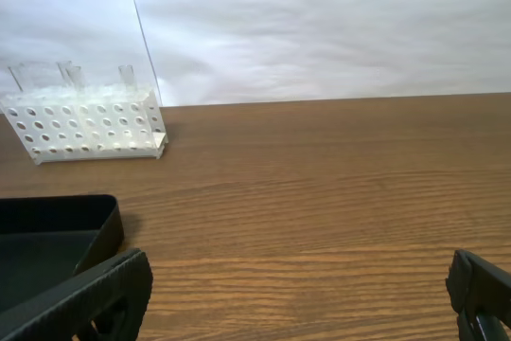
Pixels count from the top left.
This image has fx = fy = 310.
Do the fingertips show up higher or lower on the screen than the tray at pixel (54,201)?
lower
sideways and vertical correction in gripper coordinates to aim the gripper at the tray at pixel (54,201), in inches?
left by 9.9; down by 3.9
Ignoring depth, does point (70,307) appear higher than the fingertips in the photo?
no
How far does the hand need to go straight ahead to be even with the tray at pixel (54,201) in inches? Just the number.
7.2
